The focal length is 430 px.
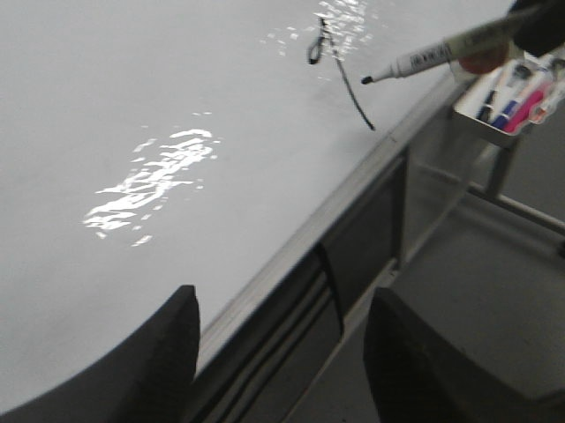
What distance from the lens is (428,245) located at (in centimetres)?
122.2

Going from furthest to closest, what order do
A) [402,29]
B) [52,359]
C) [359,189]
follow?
[402,29], [359,189], [52,359]

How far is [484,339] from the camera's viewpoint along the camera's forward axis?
1055mm

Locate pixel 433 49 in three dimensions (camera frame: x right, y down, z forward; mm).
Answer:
(93, -89, 270)

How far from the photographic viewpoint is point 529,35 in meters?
0.24

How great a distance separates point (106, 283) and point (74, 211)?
1.86 inches

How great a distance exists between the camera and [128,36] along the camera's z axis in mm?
277

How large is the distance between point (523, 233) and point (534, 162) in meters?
0.26

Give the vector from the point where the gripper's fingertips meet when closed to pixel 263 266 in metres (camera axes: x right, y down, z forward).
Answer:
(-0.014, 0.021, 0.205)

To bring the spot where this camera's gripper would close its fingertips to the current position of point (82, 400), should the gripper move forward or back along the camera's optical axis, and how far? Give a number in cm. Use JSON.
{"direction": "back", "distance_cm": 5.4}

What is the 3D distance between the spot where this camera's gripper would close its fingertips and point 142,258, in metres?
0.19

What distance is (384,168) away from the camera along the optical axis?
14.60 inches

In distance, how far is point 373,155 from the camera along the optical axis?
1.211 feet

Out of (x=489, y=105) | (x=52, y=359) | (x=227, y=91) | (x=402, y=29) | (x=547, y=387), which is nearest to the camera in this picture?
(x=52, y=359)

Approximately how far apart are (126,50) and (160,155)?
6.8 cm

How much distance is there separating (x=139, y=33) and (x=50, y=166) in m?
0.10

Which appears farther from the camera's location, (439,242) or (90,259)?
(439,242)

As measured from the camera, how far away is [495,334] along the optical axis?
105.8cm

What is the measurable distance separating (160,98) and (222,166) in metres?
0.06

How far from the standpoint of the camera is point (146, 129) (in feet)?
0.93

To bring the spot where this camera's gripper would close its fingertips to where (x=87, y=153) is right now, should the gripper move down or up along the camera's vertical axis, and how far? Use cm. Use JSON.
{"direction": "up", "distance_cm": 5.7}

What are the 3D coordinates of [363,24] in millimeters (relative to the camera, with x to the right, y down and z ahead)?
(67, -142, 366)

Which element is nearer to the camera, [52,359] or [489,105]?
[52,359]

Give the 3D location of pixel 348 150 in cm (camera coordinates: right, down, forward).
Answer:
(5.4, -3.6, 35.9)

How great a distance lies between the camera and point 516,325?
1061 mm

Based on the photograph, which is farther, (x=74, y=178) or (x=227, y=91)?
(x=227, y=91)

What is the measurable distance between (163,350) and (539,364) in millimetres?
1152
